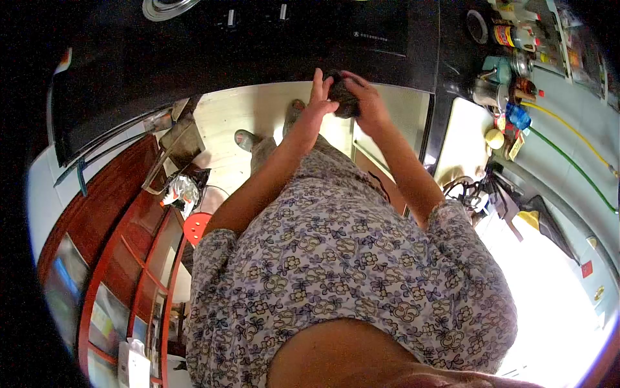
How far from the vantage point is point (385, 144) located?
1.128ft

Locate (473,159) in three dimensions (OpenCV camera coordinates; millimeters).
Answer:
(576, -155, 649)

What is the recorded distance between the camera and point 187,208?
3.169 ft

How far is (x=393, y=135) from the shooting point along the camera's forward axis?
326 mm

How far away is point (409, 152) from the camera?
0.335 meters

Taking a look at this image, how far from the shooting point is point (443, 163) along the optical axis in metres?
0.612

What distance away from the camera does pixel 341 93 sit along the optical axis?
33.4cm

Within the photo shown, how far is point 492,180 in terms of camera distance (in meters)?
0.756

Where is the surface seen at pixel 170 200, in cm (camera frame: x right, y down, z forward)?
(-96.3, 1.2, 88.6)

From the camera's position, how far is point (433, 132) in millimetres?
555

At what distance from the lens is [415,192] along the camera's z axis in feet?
1.140

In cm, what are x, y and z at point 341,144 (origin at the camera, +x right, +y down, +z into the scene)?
(7.2, -40.5, 145.3)

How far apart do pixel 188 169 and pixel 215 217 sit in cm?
93.9
